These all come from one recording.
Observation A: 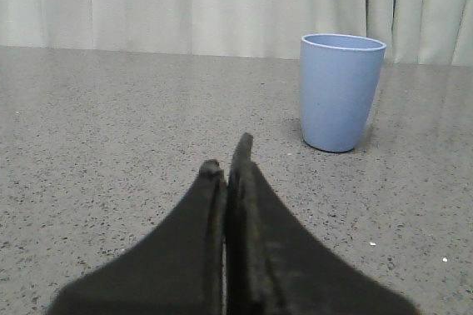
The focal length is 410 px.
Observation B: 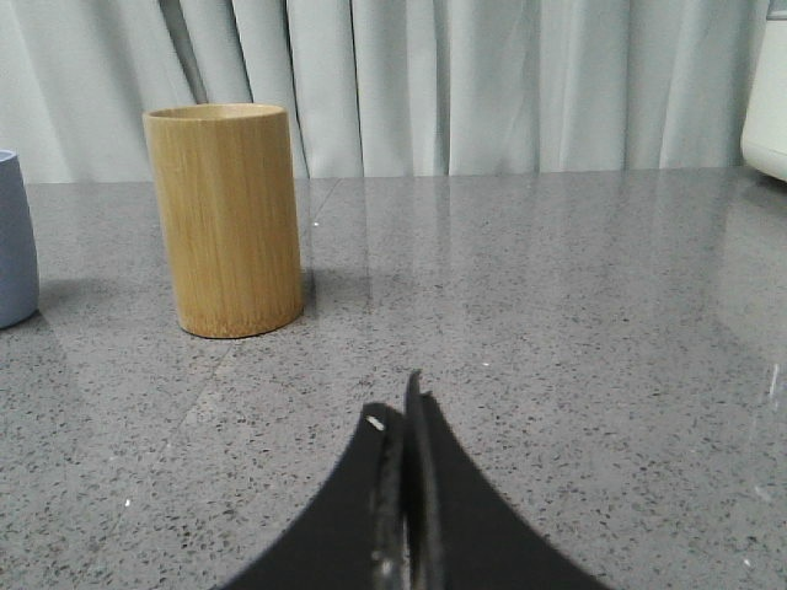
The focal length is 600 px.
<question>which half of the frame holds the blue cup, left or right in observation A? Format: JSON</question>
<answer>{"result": "right"}</answer>
